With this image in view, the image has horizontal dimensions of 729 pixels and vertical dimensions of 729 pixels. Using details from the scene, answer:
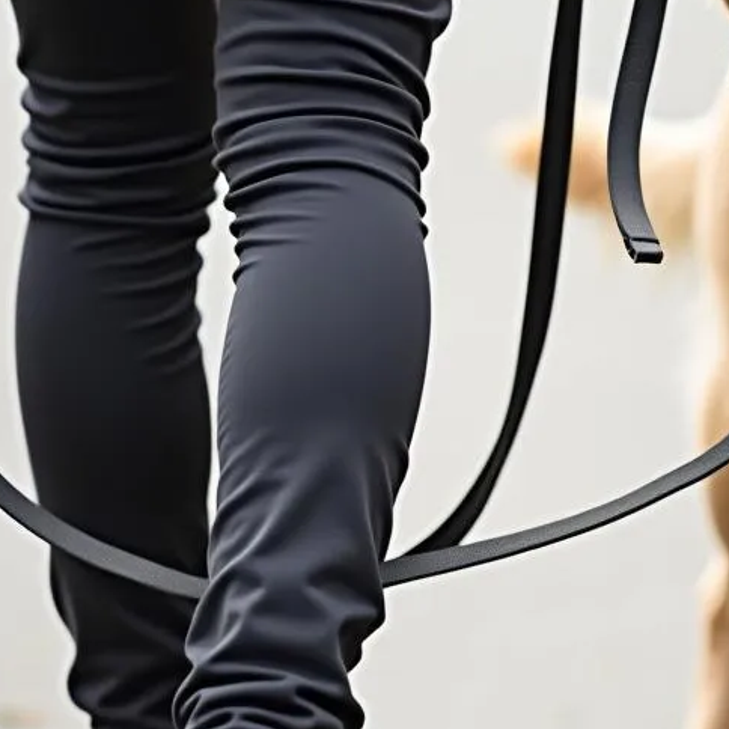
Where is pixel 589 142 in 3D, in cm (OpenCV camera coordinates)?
(33, -33, 860)

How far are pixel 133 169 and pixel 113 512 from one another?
39cm

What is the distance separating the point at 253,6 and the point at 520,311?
918 centimetres

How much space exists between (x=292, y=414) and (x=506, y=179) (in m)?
12.2

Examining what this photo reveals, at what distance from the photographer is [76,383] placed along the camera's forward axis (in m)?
5.80

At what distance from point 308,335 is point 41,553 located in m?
5.79

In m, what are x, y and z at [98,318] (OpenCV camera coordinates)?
(-0.26, -0.05, 5.78)

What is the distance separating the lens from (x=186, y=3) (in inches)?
223

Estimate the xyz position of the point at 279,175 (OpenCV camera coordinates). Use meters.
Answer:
(-0.08, -0.17, 5.13)

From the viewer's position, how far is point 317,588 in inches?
191

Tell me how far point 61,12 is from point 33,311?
0.37 meters

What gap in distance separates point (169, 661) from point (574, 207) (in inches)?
113

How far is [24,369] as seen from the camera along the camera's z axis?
5879 mm

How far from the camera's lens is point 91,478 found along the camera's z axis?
5.87m

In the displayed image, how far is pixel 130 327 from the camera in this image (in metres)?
5.81

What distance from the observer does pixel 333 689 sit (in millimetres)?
4830

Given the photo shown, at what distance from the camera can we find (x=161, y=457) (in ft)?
19.4

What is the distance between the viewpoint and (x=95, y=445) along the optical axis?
230 inches
